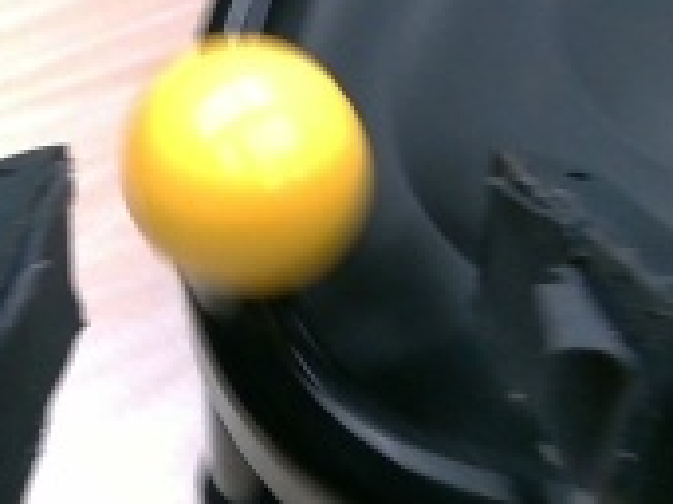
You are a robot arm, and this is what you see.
From the viewpoint of this photo, the yellow ball at <249, 167> is 12 centimeters away.
The estimated depth of the spot at pixel <238, 206> from the camera is 12 centimeters.
The spot at pixel <1, 88> appears at a camera distance of 29 centimeters.
The spot at pixel <183, 391> is at a depth of 23 centimeters.
The distance between the lens and the spot at pixel <549, 344> is 9 centimeters.
In terms of distance to the camera, between the spot at pixel <194, 96> and the spot at pixel <100, 427> the larger belongs to the spot at pixel <100, 427>.
The scene depth at the spot at pixel <167, 5> is 32 centimeters.
